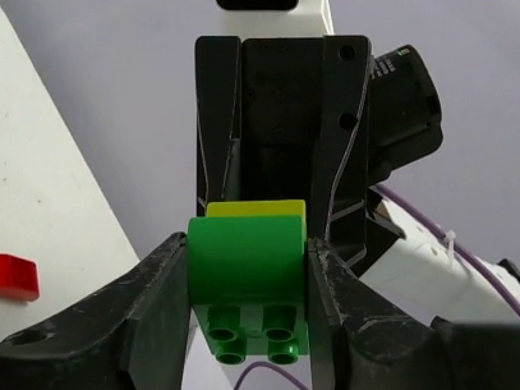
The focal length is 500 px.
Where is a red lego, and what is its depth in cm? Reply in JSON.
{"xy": [9, 276], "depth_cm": 43.6}
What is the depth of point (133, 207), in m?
0.79
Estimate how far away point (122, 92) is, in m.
0.74
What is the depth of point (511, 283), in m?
0.45
